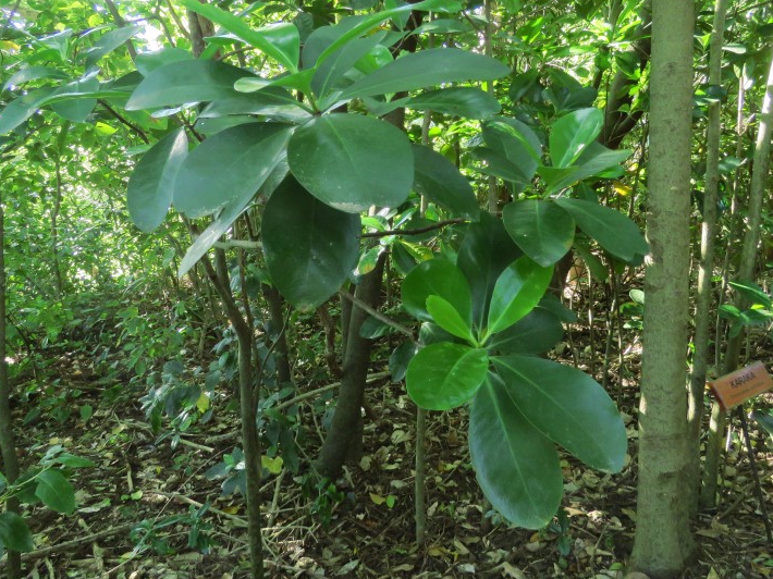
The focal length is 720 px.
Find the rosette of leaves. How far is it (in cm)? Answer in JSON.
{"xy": [285, 134], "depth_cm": 87.6}
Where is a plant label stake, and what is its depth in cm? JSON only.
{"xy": [735, 399], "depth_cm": 190.2}
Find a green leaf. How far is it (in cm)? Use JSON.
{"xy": [425, 73], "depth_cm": 86.8}
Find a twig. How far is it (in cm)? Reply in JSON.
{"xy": [414, 231], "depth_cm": 116.6}
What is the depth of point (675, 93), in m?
1.61
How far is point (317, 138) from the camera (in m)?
0.85
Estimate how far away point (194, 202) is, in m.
0.81
